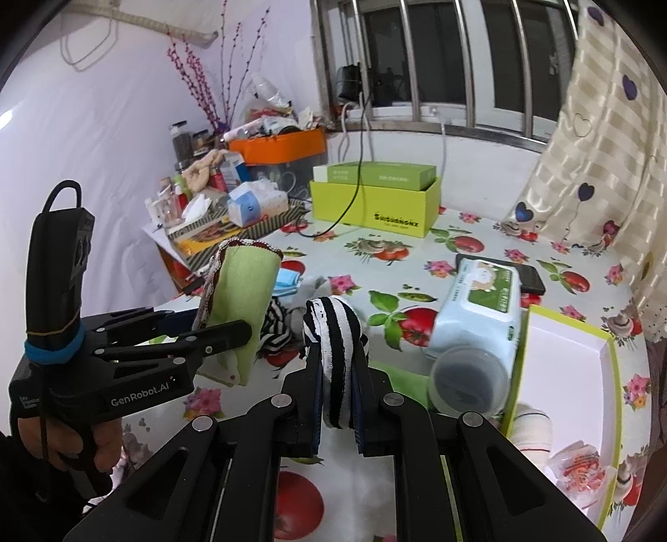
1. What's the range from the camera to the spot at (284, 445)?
About 0.065 m
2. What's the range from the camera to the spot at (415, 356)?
About 0.267 m
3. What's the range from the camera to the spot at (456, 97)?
About 0.491 m
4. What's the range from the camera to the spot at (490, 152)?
About 0.440 m
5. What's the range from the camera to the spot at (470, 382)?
About 0.179 m
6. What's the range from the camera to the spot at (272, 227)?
About 0.580 m
